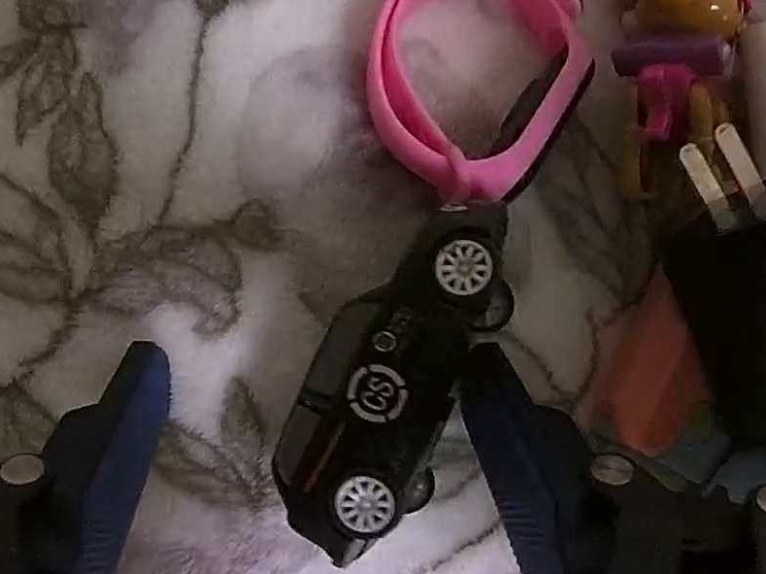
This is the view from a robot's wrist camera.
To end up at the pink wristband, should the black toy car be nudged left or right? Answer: Right.
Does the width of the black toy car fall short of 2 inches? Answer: Yes.
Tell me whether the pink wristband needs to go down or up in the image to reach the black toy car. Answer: Down.
